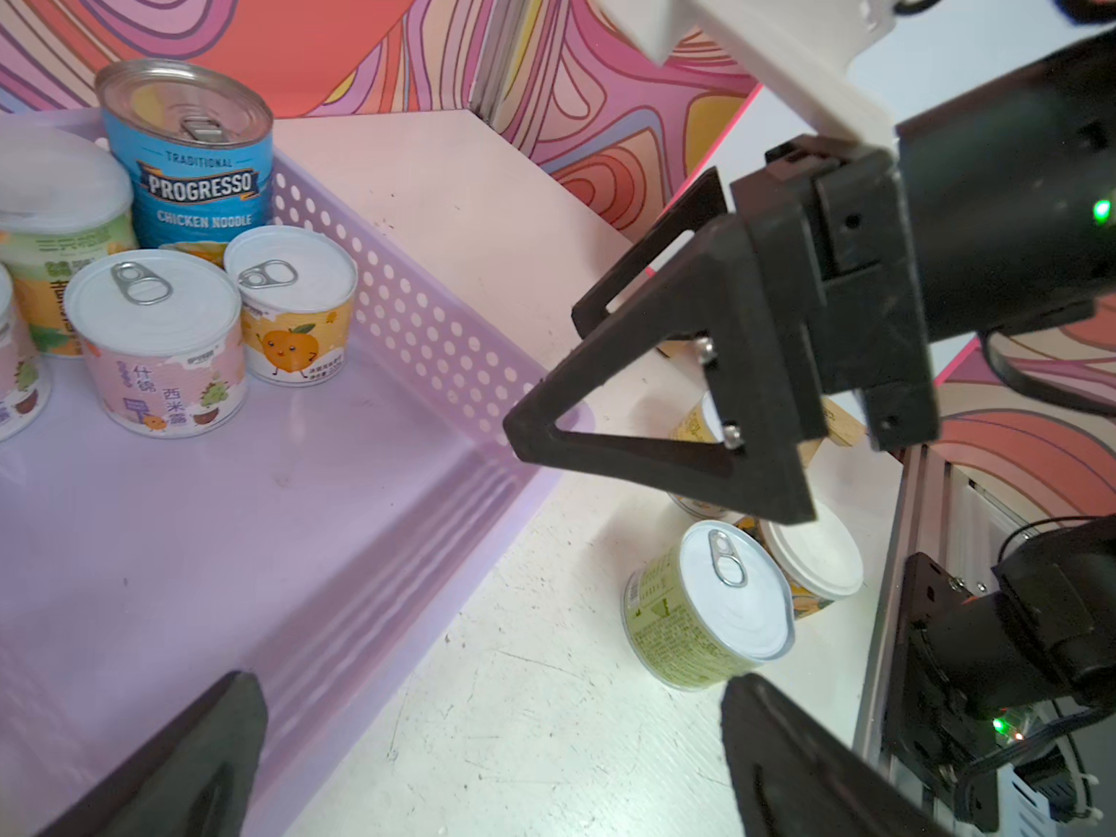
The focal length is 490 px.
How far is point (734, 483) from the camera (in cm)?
12.9
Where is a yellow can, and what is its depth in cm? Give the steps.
Position in the image: (707, 601)
Edges: (646, 666), (772, 561)
Size in the image = √((772 - 646)² + (666 - 561)²) = 164 px
Real size ≈ 9.3 cm
Depth = focal length · real size / size in the image = 490 · 9.3 / 164 = 27.8 cm
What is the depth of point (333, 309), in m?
0.284
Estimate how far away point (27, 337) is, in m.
0.234
